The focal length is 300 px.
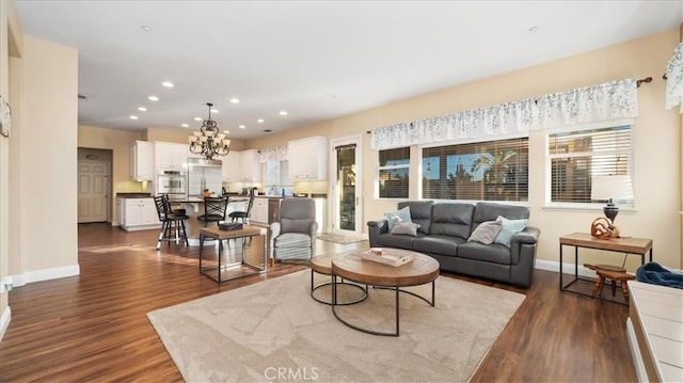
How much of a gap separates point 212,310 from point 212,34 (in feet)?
9.63

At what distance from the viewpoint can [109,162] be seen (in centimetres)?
921

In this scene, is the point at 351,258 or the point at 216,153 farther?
the point at 216,153

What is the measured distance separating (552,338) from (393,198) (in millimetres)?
3901

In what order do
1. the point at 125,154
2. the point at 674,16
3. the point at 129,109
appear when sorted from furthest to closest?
the point at 125,154 > the point at 129,109 > the point at 674,16

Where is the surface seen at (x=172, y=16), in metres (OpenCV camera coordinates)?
(-1.71, -1.77, 3.00)

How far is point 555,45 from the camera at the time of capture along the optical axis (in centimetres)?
358

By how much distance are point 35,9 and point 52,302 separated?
2.87 meters

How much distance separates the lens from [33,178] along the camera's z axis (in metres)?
3.46

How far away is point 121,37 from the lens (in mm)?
3424

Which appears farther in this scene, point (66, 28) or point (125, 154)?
point (125, 154)

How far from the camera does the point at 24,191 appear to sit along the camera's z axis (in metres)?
3.40

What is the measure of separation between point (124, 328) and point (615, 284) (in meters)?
4.67

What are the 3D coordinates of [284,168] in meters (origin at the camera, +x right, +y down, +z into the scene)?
(-1.77, -0.73, 9.23)

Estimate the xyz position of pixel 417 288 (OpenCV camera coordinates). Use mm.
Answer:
(842, 1071, 3279)

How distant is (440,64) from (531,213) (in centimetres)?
248

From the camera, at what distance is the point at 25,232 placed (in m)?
3.42

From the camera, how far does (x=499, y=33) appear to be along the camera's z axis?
3.30 meters

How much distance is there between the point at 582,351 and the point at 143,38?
509cm

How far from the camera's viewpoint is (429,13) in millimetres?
2930

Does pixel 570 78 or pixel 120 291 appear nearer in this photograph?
pixel 120 291

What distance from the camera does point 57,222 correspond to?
3617mm

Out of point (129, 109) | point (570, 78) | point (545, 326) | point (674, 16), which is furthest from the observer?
point (129, 109)
